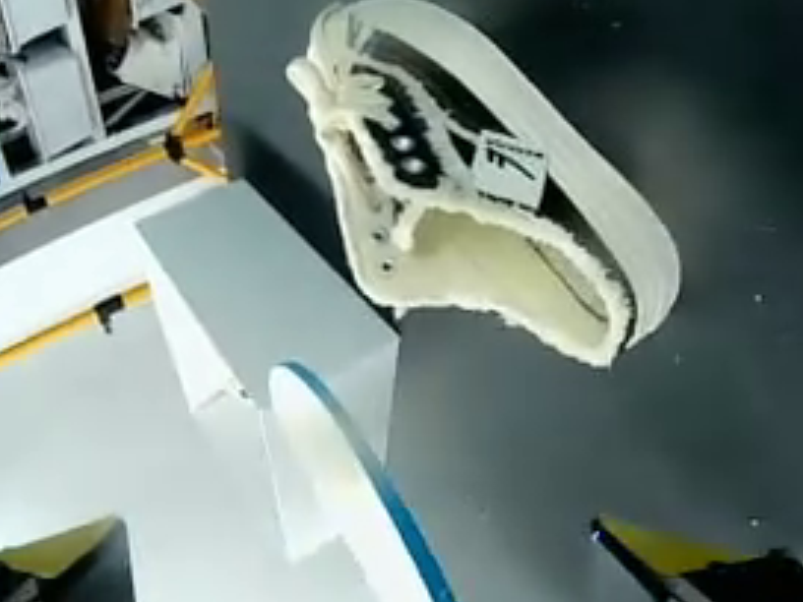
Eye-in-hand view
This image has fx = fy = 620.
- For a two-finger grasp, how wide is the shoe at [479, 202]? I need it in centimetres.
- 13.6 centimeters.
